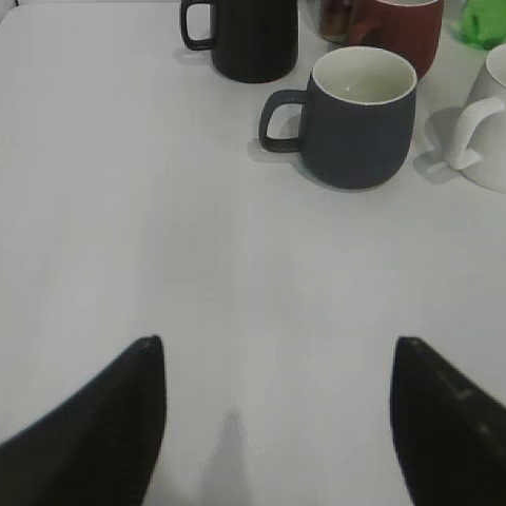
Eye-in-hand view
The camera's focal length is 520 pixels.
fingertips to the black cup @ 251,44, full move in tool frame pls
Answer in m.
left by 0.018, up by 0.064, forward by 0.424
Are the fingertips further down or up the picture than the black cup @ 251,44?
down
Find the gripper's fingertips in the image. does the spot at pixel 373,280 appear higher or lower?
higher
